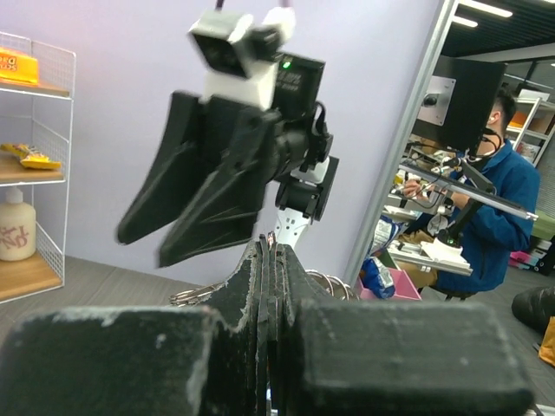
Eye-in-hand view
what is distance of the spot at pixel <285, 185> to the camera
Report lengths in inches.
24.7 inches

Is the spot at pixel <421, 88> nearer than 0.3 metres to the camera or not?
no

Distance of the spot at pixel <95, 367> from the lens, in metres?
0.031 metres

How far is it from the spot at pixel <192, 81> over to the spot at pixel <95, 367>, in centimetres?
79.0 centimetres

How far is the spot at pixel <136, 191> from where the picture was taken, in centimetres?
82.5 centimetres

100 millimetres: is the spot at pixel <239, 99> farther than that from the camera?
yes

